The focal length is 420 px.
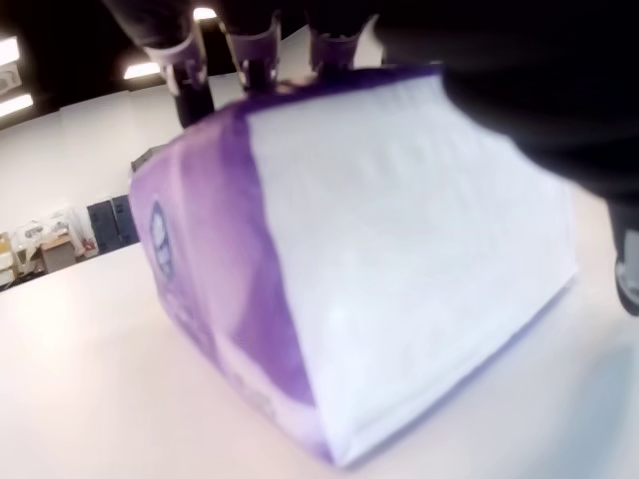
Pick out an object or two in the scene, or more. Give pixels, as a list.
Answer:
- tissue pack (399, 248)

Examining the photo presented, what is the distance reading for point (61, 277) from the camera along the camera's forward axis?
1.184 feet
